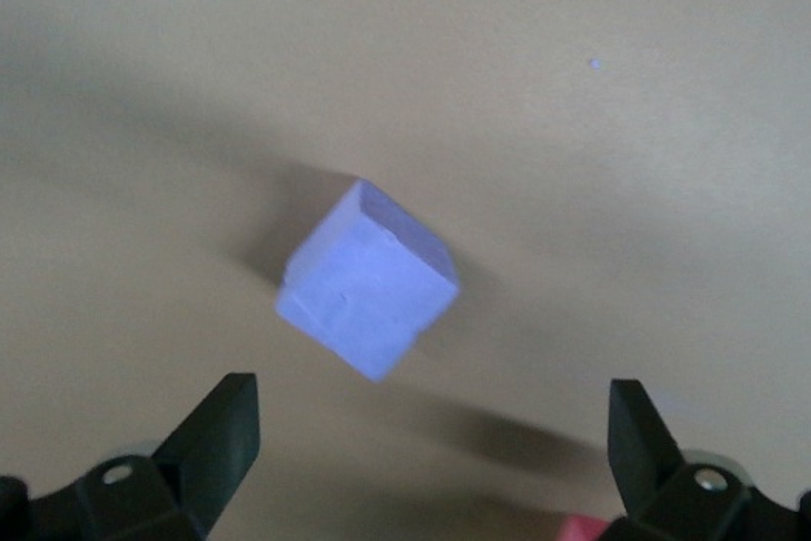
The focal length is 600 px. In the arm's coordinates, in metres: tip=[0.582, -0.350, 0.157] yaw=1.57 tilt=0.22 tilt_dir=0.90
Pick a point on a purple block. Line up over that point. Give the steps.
Purple block: pixel (369, 281)
Spot straight below the gripper: (407, 273)
Error right in the picture ≈ -0.017 m
Error up in the picture ≈ -0.002 m
Picture right, in the arm's axes = (cos(yaw), sin(yaw)) = (cos(1.57), sin(1.57)) = (0.001, 1.000)
Picture up, in the arm's axes = (-sin(yaw), cos(yaw)) = (-1.000, 0.001)
Move = error right × picture right + error up × picture up = -0.017 × (0.001, 1.000) + (-0.002) × (-1.000, 0.001) = (0.002, -0.017) m
Goal = tip + move = (0.582, -0.350) + (0.002, -0.017) = (0.584, -0.367) m
Distance to move = √(0.002² + (-0.017)²) = 0.017 m
Lined up before the move (within 0.02 m)? 0.017 < 0.02, so yes
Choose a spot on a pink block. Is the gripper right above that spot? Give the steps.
Pink block: pixel (578, 524)
Spot straight below the gripper: (407, 273)
Error right in the picture ≈ 0.103 m
Error up in the picture ≈ -0.200 m
Picture right, in the arm's axes = (cos(yaw), sin(yaw)) = (cos(1.57), sin(1.57)) = (0.001, 1.000)
Picture up, in the arm's axes = (-sin(yaw), cos(yaw)) = (-1.000, 0.001)
Move = error right × picture right + error up × picture up = 0.103 × (0.001, 1.000) + (-0.200) × (-1.000, 0.001) = (0.200, 0.103) m
Goal = tip + move = (0.582, -0.350) + (0.200, 0.103) = (0.782, -0.247) m
Distance to move = √(0.200² + 0.103²) = 0.225 m
Lined up (within 0.02 m)? 0.225 ≥ 0.02, so no
